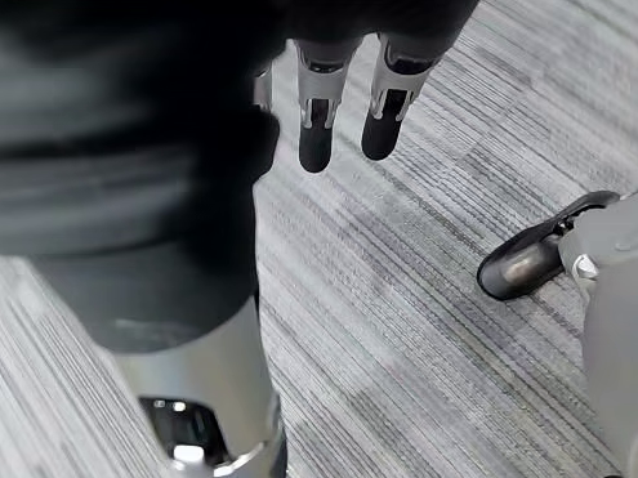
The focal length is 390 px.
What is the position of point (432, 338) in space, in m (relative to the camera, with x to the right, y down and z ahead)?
(0.152, 0.134, 0.543)

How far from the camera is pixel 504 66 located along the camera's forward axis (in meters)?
0.551

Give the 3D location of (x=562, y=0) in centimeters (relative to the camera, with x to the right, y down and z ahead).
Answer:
(33.0, -32.4, 54.2)

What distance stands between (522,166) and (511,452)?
1.197 ft

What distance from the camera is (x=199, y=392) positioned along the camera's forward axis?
0.078 m

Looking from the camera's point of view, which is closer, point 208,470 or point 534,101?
point 208,470

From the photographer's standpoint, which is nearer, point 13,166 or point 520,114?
point 13,166

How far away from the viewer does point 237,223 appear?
0.068 m

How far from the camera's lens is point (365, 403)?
55.4 cm

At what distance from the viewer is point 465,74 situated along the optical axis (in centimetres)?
56.2

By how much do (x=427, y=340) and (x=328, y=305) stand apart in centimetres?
14.3

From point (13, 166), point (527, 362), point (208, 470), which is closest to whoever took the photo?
point (13, 166)

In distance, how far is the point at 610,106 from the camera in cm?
51.8

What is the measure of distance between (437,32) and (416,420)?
54.4cm

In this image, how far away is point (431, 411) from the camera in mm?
535

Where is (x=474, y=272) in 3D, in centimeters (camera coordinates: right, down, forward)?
(20.7, 4.4, 53.9)

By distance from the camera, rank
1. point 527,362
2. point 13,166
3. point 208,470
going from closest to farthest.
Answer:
point 13,166, point 208,470, point 527,362

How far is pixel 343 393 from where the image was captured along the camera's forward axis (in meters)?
0.561

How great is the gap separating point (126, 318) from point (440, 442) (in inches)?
22.06

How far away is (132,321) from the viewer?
0.067 m

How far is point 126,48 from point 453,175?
1.818 feet

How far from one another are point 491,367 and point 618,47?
17.58 inches
